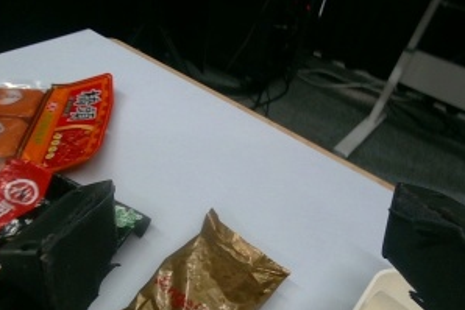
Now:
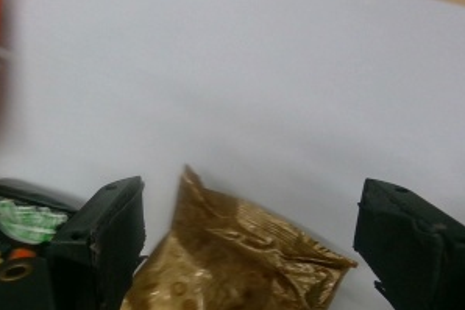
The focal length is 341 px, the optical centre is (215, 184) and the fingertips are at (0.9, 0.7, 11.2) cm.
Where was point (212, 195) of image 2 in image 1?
[222, 227]
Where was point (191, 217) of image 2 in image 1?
[209, 234]
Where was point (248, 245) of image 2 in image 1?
[235, 255]
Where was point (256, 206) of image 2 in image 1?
[242, 239]
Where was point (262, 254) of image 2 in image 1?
[242, 261]
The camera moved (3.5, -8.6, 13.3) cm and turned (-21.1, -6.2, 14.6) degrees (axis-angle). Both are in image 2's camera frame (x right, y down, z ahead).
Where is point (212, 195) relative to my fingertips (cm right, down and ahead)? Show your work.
Match in image 1: (222, 227)
Lens distortion: small
Corrected for the turn = (222, 227) rotated by (21.1, 6.2, -14.6) degrees = (254, 92)
Parallax in y = 92 - 195 = -103 px
Pixels from centre = 92 - 184 = -92 px
Depth = (focal length * move down - pixels from centre * move ahead) / parallax = (341 * (-8.6) - (-92) * 13.3) / (-103) = (-2932.6 - (-1223.6)) / (-103) = -1709 / (-103) = 16.6 cm
Right of the camera = (x - centre x) * depth / focal length = (212 - 215) * 16.6 / 341 = -0.1 cm
Down from the camera = (y - centre y) * depth / focal length = (195 - 184) * 16.6 / 341 = 0.5 cm
From the fingertips = (right, down, depth) - fingertips = (-0.1, 0.5, 16.6) - (0.9, 0.7, 11.2) = (-1.0, -0.2, 5.4) cm
Would the fingertips close on that exact spot? no
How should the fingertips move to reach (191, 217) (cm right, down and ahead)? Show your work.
Match in image 1: (209, 234)
Lens distortion: small
Corrected for the turn = (209, 234) rotated by (21.1, 6.2, -14.6) degrees = (243, 103)
Parallax in y = 103 - 217 = -114 px
Pixels from centre = 103 - 184 = -81 px
Depth = (focal length * move down - pixels from centre * move ahead) / parallax = (341 * (-8.6) - (-81) * 13.3) / (-114) = (-2932.6 - (-1077.3)) / (-114) = -1855.3 / (-114) = 16.3 cm
Right of the camera = (x - centre x) * depth / focal length = (191 - 215) * 16.3 / 341 = -1.1 cm
Down from the camera = (y - centre y) * depth / focal length = (217 - 184) * 16.3 / 341 = 1.6 cm
From the fingertips = (right, down, depth) - fingertips = (-1.1, 1.6, 16.3) - (0.9, 0.7, 11.2) = (-2.0, 0.9, 5.1) cm
Would the fingertips close on that exact spot? no
